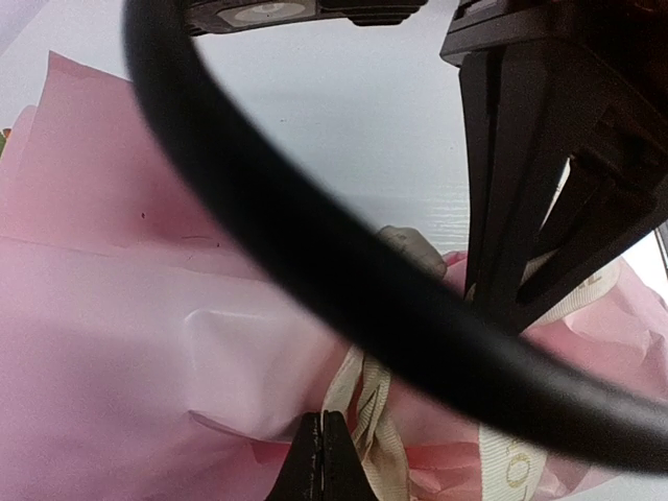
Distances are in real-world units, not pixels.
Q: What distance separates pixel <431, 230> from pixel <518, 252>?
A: 12.2 centimetres.
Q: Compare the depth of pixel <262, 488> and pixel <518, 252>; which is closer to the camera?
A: Pixel <518, 252>.
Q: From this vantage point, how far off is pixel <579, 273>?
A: 8.2 centimetres.
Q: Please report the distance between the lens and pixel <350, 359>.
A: 10.5 centimetres.
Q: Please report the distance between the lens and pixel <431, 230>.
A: 19.8 centimetres.
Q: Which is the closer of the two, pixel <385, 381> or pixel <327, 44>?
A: Pixel <385, 381>.
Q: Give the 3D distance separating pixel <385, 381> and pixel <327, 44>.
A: 26.8 centimetres.
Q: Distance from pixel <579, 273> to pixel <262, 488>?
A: 12.4 centimetres.
